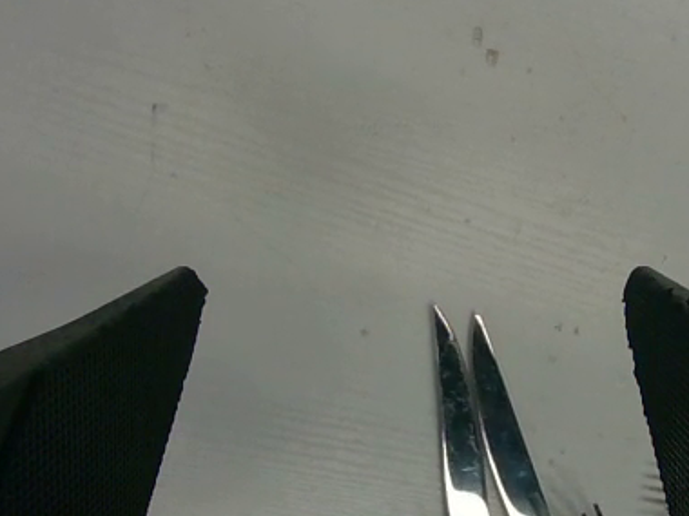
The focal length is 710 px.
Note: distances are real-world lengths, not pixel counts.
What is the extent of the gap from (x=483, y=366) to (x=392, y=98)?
122mm

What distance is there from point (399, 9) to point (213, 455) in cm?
19.9

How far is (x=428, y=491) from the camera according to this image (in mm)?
305

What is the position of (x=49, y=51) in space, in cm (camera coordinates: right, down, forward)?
(-11.4, -8.1, 28.6)

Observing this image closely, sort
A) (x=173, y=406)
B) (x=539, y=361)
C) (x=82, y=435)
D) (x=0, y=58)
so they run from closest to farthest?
1. (x=82, y=435)
2. (x=173, y=406)
3. (x=0, y=58)
4. (x=539, y=361)

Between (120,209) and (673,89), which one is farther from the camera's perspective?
(673,89)

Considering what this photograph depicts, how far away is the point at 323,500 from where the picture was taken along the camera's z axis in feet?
0.987

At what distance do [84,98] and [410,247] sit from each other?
14.3 centimetres

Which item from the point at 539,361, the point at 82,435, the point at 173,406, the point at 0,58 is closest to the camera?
the point at 82,435

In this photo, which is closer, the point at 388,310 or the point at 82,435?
the point at 82,435

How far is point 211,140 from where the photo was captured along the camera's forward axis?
293mm

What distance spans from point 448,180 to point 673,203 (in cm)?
10.9

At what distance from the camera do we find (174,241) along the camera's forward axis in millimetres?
293

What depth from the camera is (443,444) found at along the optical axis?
304 mm

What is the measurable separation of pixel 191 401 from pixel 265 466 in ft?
0.131

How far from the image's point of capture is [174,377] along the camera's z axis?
0.146 metres

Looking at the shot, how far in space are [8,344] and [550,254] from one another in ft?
0.723

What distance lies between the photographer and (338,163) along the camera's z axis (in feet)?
0.976

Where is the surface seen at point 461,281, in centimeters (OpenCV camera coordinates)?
(5.1, 1.0, 30.4)

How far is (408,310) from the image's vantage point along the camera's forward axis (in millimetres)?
302

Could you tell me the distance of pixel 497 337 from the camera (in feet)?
1.004

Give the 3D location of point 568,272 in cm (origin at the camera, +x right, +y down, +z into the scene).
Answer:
(10.0, 0.7, 30.8)
